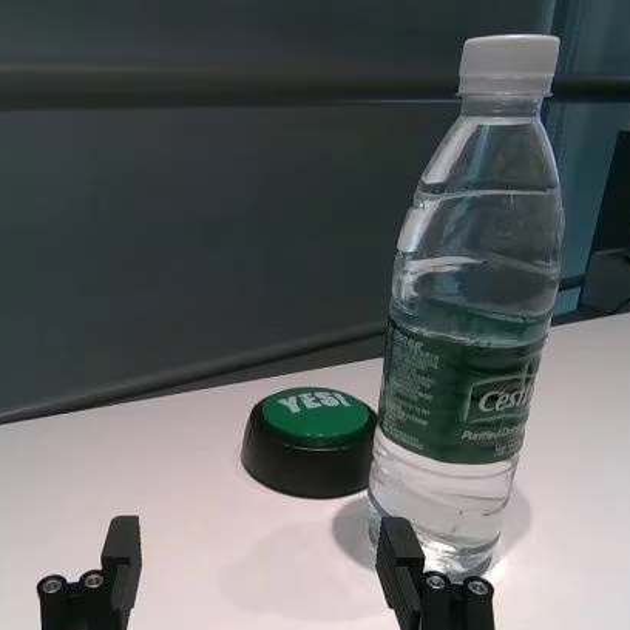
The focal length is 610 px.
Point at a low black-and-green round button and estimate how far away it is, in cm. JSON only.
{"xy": [311, 433], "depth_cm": 34.0}
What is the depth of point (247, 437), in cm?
36.2
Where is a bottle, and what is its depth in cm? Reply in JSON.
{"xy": [474, 284], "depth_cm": 21.9}
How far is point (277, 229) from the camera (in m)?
0.98
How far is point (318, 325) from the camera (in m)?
1.10
